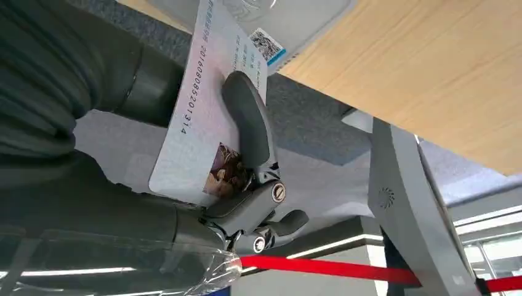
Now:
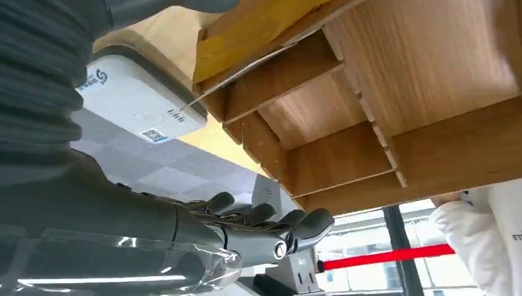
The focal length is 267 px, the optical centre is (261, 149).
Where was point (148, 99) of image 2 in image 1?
out of view
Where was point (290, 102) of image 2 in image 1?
out of view
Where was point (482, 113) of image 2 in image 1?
out of view
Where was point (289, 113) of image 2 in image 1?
out of view
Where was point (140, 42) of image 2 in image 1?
out of view
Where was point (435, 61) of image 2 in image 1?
out of view
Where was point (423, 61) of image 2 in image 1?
out of view
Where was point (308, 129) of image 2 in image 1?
out of view
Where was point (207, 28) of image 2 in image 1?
out of view
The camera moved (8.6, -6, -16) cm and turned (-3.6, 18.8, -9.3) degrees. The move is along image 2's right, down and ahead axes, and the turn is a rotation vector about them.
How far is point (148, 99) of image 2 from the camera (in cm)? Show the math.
In image 1: out of view, so can't triangulate
Depth by eye ≈ 26.5 cm
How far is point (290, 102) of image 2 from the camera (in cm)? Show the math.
In image 1: out of view, so can't triangulate
Depth by eye ≈ 24.4 cm
